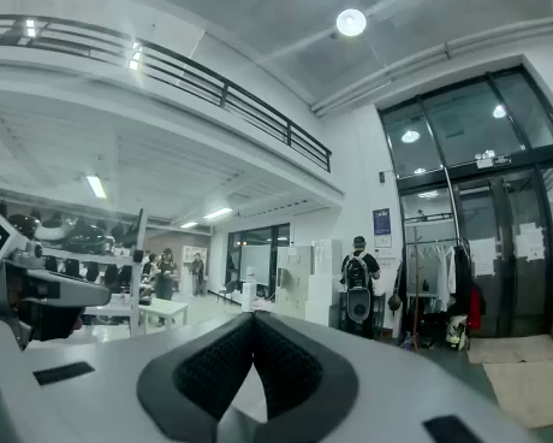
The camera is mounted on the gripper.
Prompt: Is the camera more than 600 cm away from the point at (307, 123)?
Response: no

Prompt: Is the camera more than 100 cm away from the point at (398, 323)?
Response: yes

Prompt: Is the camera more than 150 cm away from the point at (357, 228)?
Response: yes

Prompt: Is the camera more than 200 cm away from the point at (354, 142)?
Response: yes

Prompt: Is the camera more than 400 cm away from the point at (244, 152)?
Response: no

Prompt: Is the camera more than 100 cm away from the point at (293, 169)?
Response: yes

